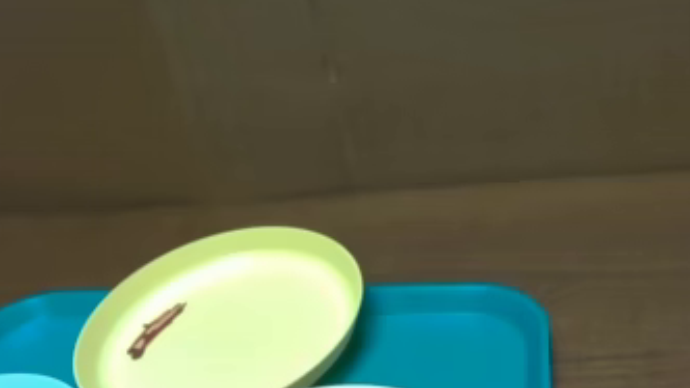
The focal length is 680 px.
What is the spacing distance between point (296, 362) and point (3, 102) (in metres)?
0.489

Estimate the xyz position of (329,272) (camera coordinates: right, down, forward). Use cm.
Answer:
(-1.0, 5.5, 46.8)

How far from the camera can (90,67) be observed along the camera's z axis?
667 millimetres

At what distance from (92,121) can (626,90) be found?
1.673ft

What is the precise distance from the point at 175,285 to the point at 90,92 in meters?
0.280

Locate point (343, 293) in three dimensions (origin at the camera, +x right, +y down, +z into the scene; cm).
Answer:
(0.0, 6.6, 44.5)

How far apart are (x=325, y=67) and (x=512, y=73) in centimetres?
16.5

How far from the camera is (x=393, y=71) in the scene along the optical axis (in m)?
0.596

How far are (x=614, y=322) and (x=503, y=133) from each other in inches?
9.56

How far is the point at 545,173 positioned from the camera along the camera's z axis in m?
0.604

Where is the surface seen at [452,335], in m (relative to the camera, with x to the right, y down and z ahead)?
(0.067, 0.088, 0.412)

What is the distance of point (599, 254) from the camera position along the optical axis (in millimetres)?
466

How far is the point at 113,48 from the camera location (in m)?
0.653

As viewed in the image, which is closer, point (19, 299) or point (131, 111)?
point (19, 299)

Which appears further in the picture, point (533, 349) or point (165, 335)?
point (165, 335)

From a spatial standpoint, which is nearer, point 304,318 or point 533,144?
point 304,318

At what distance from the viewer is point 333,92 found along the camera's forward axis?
620 millimetres

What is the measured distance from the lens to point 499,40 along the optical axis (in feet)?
1.836

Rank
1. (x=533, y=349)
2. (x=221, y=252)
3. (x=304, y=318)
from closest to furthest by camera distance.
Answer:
(x=533, y=349), (x=304, y=318), (x=221, y=252)

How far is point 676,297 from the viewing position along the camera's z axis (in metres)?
0.403

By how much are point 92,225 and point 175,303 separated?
0.261 meters

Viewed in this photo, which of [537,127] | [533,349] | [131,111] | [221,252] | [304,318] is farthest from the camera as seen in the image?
[131,111]

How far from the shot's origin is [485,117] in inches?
23.37
